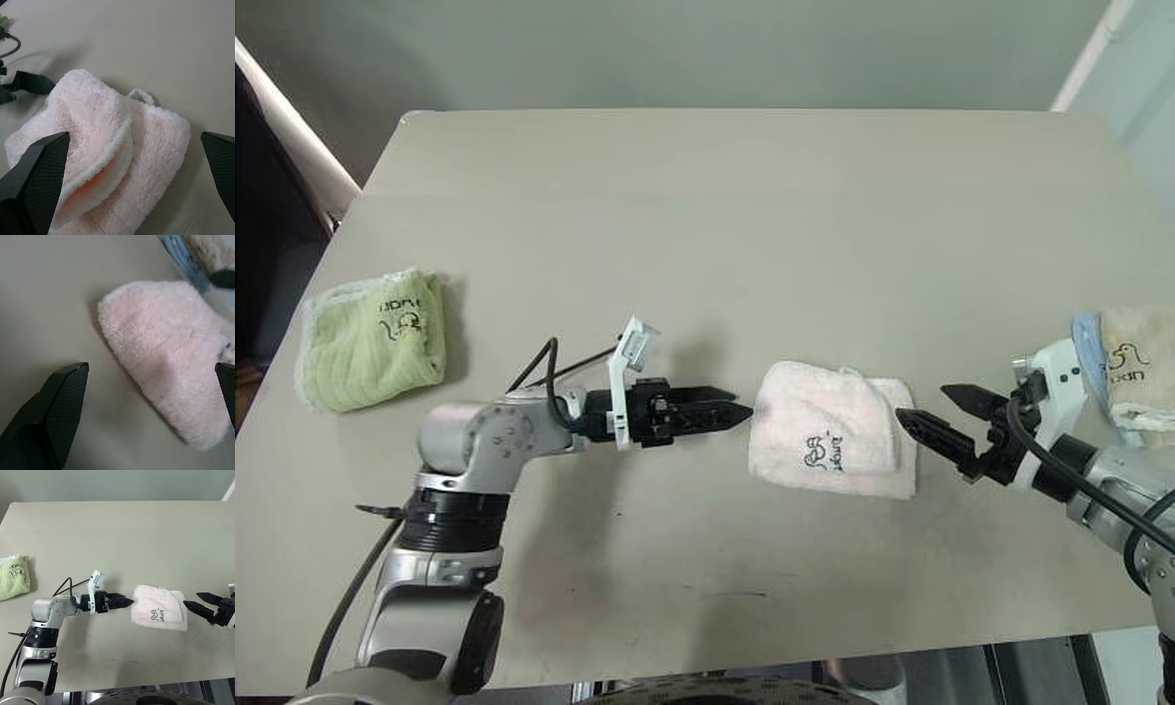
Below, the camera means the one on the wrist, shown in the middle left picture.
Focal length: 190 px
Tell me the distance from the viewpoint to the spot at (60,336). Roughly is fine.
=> approximately 108 mm
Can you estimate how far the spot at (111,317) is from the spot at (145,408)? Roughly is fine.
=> approximately 62 mm
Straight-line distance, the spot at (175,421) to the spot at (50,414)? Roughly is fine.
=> approximately 89 mm
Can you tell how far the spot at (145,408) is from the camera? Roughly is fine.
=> approximately 120 mm
